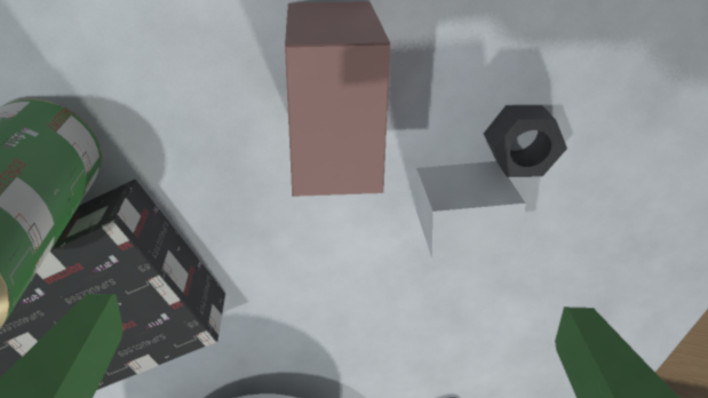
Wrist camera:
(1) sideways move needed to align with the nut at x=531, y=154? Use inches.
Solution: Looks like 4.5 inches to the right.
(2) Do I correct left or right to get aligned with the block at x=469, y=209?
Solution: Pretty sure it's right.
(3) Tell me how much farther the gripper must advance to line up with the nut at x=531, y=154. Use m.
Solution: 0.204 metres ahead.
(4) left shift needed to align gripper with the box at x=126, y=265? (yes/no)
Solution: Yes
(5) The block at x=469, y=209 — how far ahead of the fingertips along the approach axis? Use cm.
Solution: Something like 16.4 centimetres.
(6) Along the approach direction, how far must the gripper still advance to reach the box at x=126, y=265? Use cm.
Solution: Close to 15.2 centimetres.
